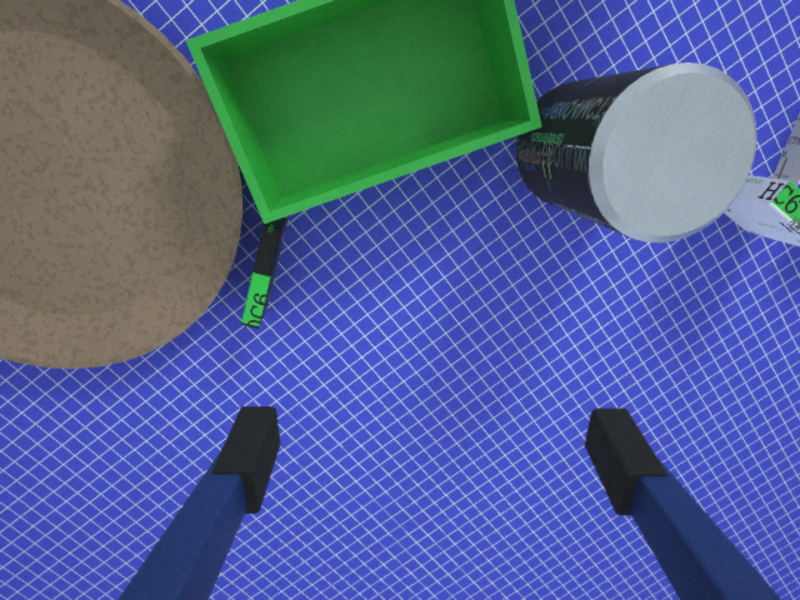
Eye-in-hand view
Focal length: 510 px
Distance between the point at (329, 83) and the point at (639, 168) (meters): 0.172
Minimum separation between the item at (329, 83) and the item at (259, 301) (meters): 0.005
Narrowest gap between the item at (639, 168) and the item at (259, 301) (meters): 0.144
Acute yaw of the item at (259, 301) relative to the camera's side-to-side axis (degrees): 73
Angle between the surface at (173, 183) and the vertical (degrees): 90
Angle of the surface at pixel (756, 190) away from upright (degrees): 0
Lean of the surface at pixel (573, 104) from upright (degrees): 0
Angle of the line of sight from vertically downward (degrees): 20
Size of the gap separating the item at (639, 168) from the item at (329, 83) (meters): 0.005
